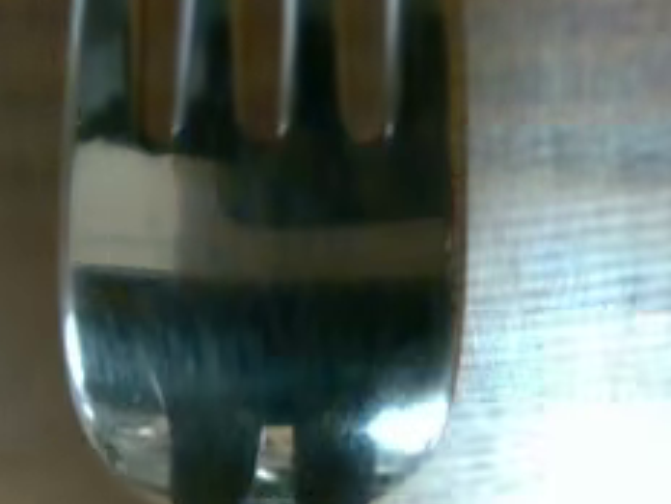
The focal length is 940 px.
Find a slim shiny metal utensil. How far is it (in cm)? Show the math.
Position in the image: (255, 244)
Edge pixels: (65, 275), (455, 275)
Size in the image = 455 - 65 = 390 px
Actual size: about 3.1 cm
Depth = focal length * actual size / size in the image = 940 * 3.1 / 390 = 7.5 cm
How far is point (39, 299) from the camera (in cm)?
8.6
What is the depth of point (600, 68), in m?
0.075
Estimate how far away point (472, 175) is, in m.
0.079
